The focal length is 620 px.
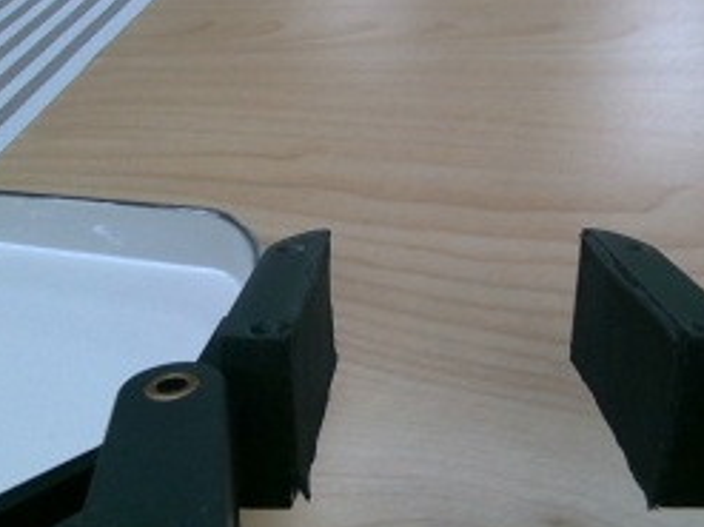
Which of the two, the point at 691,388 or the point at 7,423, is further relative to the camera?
the point at 7,423

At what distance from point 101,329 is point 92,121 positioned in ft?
0.415

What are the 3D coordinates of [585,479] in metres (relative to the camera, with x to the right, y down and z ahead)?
(0.054, 0.050, 0.140)

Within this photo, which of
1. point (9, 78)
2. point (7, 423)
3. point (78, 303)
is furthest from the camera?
point (9, 78)

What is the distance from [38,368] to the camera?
0.193 meters

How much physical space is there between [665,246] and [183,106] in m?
0.205

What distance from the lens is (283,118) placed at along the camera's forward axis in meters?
0.255

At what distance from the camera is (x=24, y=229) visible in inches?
8.90

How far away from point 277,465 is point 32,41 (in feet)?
1.159

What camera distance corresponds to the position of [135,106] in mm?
285

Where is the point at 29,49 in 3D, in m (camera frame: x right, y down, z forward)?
(-0.173, -0.116, 0.345)

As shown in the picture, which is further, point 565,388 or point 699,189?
point 699,189

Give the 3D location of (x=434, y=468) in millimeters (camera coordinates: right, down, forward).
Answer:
(20, 50, 150)

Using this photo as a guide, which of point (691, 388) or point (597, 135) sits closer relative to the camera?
point (691, 388)

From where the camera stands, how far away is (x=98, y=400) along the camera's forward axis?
182 mm

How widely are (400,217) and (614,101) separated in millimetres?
93

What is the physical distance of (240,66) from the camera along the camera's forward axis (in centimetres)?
28.9

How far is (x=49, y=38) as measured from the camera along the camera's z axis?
34.9cm

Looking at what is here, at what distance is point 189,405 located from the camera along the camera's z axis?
0.221 feet

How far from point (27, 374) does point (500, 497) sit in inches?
5.55

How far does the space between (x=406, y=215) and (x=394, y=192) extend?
12 millimetres

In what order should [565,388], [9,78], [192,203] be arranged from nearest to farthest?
[565,388] < [192,203] < [9,78]

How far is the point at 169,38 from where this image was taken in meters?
0.322
